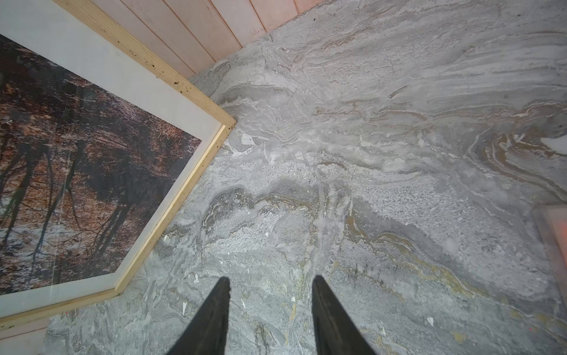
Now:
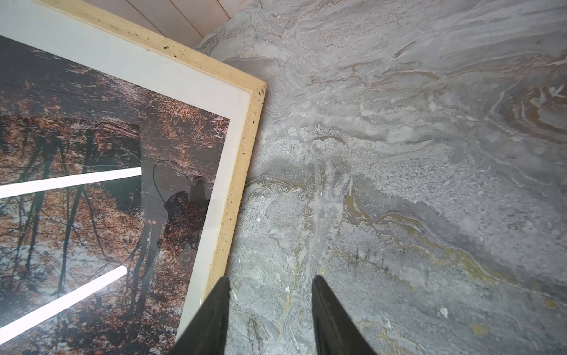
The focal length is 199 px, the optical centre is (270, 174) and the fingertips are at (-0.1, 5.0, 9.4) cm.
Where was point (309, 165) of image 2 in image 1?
[314, 186]
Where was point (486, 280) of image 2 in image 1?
[465, 293]
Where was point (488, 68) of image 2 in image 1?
[466, 114]
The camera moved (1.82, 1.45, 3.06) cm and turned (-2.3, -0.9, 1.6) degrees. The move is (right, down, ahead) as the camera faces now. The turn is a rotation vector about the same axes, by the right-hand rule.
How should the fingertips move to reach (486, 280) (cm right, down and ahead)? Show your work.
In image 1: (465, 293)
Lens distortion: small
With the camera's turn undone = (465, 293) rotated by (2.3, 0.9, -1.6) degrees = (470, 279)
Shift in x = 470 - 486 = -16 px
Pixels from centre = 470 - 270 = 200 px
Depth = (focal length · move right - pixels from centre · move ahead) / shift = (199 · 1.82 - 200 · 3.06) / (-16) = (362.18 - 612) / (-16) = -249.82 / (-16) = 15.6 cm
Right of the camera ≈ 17.1 cm
Down from the camera ≈ 7.8 cm
Offset = (right, down, depth) - fingertips = (17.1, 7.8, 15.6) - (-0.1, 5.0, 9.4) = (17.2, 2.8, 6.2) cm
Would closing now pinch that exact spot? no
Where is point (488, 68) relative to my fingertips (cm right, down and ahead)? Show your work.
In image 1: (466, 114)
Lens distortion: small
With the camera's turn undone = (466, 114) rotated by (2.3, 0.9, -1.6) degrees = (473, 98)
Shift in y = 98 - 68 = 30 px
Pixels from centre = 98 - 174 = -76 px
Depth = (focal length · move down - pixels from centre · move ahead) / shift = (199 · 1.45 - (-76) · 3.06) / 30 = (288.55 - (-232.56)) / 30 = 521.11 / 30 = 17.4 cm
Right of the camera ≈ 19.3 cm
Down from the camera ≈ -8.7 cm
Offset = (right, down, depth) - fingertips = (19.3, -8.7, 17.4) - (-0.1, 5.0, 9.4) = (19.4, -13.7, 8.0) cm
Would closing now pinch that exact spot? no
